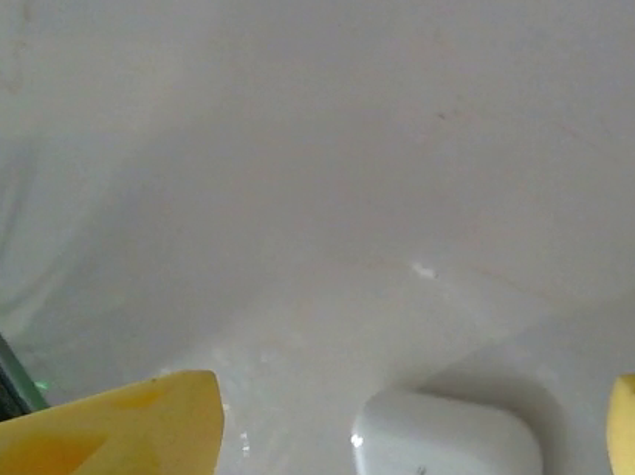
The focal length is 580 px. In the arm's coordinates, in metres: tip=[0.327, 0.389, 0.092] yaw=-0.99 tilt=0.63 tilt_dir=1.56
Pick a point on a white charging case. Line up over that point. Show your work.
White charging case: at (449, 471)
Where the gripper would land: (557, 284)
Gap right in the picture ≈ -0.026 m
Gap up in the picture ≈ -0.058 m
Picture right, in the arm's axes = (cos(yaw), sin(yaw)) = (cos(-0.99), sin(-0.99)) = (0.549, -0.836)
Picture up, in the arm's axes = (-sin(yaw), cos(yaw)) = (0.836, 0.549)
Move = gap right × picture right + gap up × picture up = -0.026 × (0.549, -0.836) + (-0.058) × (0.836, 0.549) = (-0.063, -0.010) m
New position = tip + move = (0.327, 0.389) + (-0.063, -0.010) = (0.264, 0.379) m
Distance to move = √((-0.063)² + (-0.010)²) = 0.064 m
Lined up already (within 0.02 m)? 0.064 ≥ 0.02, so no
